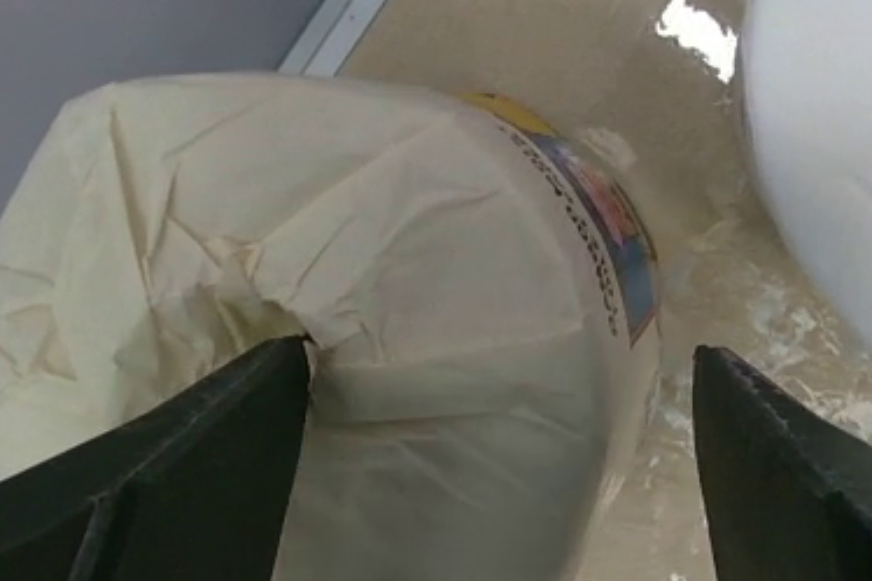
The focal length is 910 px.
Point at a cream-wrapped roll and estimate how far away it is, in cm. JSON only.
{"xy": [197, 218], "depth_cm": 14.1}
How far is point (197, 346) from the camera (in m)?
0.14
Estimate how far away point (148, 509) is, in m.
0.09
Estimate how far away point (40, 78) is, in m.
0.22
